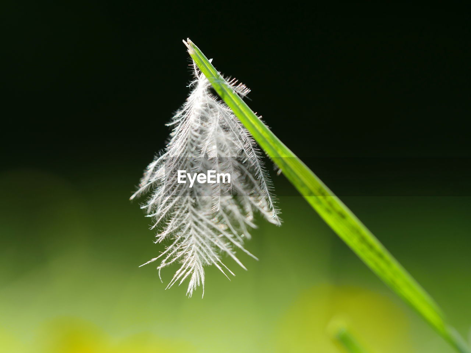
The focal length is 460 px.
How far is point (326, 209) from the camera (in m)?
0.03
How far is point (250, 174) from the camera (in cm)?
5.5
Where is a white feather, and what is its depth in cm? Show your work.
Location: (206, 203)
Edges: (191, 294), (208, 81)
Size in pixels = √((208 - 191)² + (294 - 81)²) = 214 px
Physical size ≈ 2.5 cm
Depth = focal length × physical size / size in pixels = 460 × 2.5 / 214 = 5.4 cm
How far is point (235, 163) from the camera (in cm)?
5.5
